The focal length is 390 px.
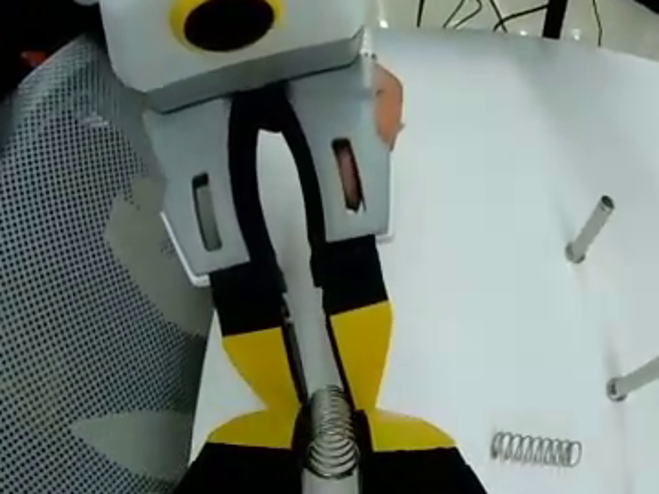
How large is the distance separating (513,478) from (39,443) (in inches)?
9.99

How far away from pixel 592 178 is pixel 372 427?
303 millimetres

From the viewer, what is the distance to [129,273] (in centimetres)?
21.9

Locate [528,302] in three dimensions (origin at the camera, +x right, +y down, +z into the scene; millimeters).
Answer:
(128, 36, 225)

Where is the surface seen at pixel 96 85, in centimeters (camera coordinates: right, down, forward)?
(-14.7, -10.2, 19.8)

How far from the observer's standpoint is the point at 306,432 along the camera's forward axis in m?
0.11

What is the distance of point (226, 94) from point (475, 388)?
19.3 cm

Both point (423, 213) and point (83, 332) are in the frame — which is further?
point (423, 213)

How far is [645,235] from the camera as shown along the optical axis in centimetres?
24.2

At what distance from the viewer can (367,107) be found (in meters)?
0.13

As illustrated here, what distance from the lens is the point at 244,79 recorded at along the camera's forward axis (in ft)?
0.37

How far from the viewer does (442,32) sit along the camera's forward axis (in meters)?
0.44

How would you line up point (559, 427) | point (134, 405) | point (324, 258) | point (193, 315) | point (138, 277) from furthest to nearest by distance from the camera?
1. point (193, 315)
2. point (138, 277)
3. point (134, 405)
4. point (559, 427)
5. point (324, 258)

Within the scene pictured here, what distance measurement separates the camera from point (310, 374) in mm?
215

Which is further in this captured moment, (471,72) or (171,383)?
(471,72)

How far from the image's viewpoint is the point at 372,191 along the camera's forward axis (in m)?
0.13

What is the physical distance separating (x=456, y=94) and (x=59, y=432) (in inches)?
16.76

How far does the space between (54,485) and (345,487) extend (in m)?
0.16

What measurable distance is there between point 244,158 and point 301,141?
0.84 inches

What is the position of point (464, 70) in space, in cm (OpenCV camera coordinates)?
(15.1, -19.7, 38.4)

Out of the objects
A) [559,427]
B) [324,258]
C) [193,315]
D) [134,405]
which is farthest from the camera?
[193,315]

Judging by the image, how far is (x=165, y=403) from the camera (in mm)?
223

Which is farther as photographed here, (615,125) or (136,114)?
(615,125)
